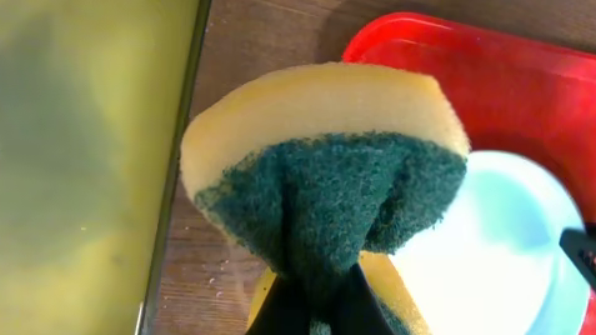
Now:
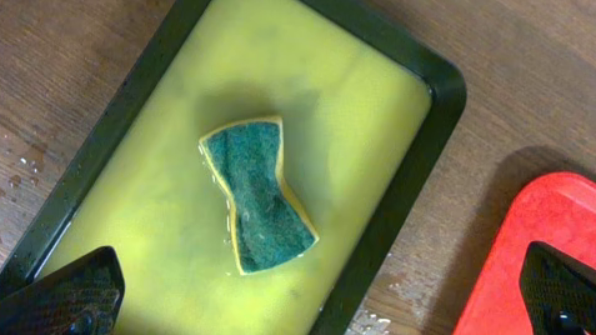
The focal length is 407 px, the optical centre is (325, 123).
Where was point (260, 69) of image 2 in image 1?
out of view
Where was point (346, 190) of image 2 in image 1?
[130, 119]
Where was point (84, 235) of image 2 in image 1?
out of view
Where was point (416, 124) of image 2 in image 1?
[194, 15]
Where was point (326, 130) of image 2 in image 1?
[78, 58]
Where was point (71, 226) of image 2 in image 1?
out of view
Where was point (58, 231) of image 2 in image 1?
out of view
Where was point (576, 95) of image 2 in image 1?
out of view
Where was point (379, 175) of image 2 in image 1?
[169, 90]
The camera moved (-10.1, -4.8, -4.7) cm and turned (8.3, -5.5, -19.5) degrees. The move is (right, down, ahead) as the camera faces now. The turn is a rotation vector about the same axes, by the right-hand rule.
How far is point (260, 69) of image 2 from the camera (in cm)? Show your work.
Match in image 1: out of view, so can't triangulate
Estimated depth ≈ 27.9 cm
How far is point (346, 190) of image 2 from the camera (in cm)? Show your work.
Match in image 1: (130, 119)
Lens distortion: small
Without the rotation = (130, 119) rotated by (-8.3, 5.5, 19.5) degrees = (178, 120)
Shift in x = 178 - 346 = -168 px
Pixels from centre = 178 - 325 = -147 px
Depth = (focal length · move right - pixels from centre · move ahead) / shift = (407 · (-10.1) - (-147) · (-4.7)) / (-168) = (-4110.7 - 690.9) / (-168) = -4801.6 / (-168) = 28.6 cm
